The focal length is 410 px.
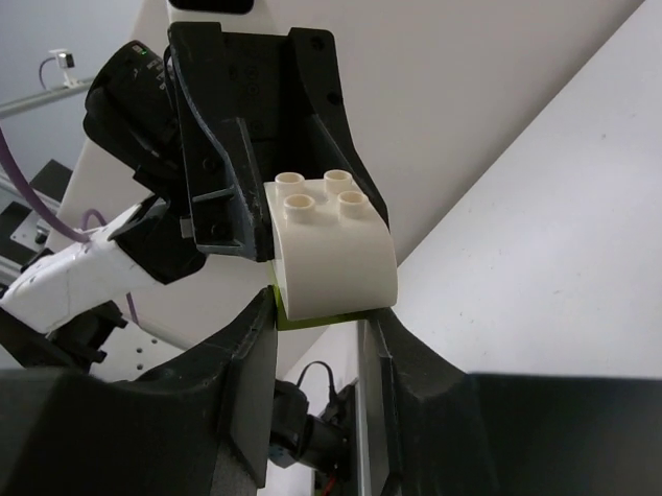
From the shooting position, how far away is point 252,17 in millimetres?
202

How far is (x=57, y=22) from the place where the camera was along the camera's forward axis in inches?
65.41

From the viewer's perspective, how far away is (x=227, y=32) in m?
0.191

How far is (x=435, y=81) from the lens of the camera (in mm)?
589

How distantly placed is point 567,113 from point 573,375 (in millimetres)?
361

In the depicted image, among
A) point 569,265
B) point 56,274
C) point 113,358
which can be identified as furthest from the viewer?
point 113,358

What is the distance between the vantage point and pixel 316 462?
52.8cm

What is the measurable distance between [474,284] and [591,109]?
0.259 meters

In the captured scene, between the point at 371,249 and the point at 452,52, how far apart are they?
1.830 feet

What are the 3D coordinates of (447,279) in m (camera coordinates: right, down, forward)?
(0.163, 0.044, 0.571)

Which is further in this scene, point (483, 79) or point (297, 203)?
point (483, 79)

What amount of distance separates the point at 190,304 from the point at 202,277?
7.3 cm

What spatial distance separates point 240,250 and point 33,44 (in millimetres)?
2141

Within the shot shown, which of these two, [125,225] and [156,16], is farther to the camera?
[156,16]

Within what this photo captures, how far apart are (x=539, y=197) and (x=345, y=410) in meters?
0.395

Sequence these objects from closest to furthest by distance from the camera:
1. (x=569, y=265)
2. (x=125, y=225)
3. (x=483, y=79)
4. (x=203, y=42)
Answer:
1. (x=203, y=42)
2. (x=125, y=225)
3. (x=569, y=265)
4. (x=483, y=79)

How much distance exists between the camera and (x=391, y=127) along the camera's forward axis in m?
0.625

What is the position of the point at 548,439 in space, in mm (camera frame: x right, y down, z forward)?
(16, 14, 30)

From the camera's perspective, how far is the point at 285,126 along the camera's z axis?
20.0cm

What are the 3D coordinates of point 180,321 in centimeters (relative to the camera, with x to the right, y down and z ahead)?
(-30.6, 14.8, 83.5)

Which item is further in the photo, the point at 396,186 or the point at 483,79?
the point at 396,186

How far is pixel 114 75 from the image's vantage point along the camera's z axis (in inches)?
8.87

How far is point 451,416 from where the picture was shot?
0.039 m
